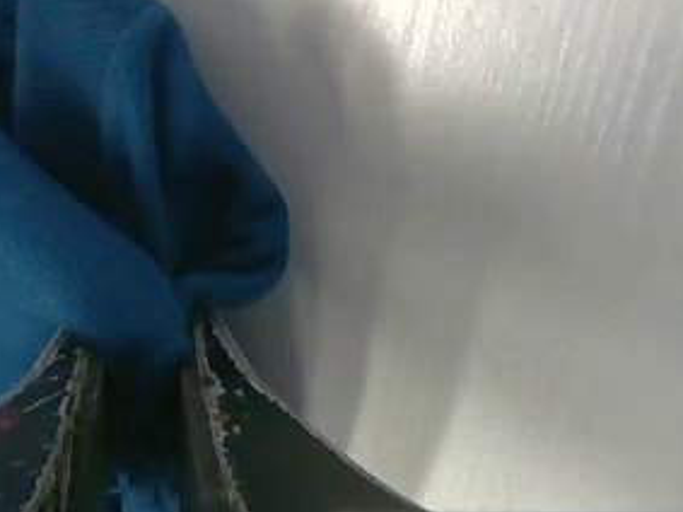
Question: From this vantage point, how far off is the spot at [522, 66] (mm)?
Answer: 127

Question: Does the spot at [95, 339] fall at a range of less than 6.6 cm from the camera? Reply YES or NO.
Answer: NO

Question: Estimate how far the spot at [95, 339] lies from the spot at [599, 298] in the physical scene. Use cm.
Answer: 6.6

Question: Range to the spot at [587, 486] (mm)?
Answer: 142

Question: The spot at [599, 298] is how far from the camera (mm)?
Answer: 132

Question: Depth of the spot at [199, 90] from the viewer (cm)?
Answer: 14.5

